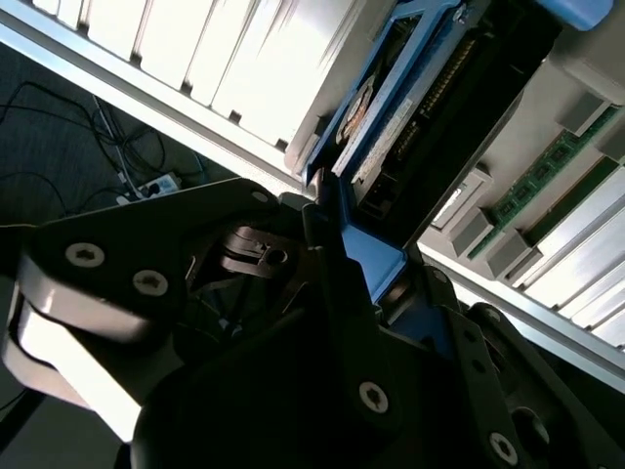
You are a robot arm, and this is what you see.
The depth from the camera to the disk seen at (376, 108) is 15.6 centimeters.
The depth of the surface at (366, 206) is 13.5 centimeters.
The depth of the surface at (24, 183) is 129.2 centimeters.
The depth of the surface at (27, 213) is 135.1 centimeters.
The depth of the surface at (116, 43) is 26.7 centimeters.
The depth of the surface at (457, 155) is 12.2 centimeters.
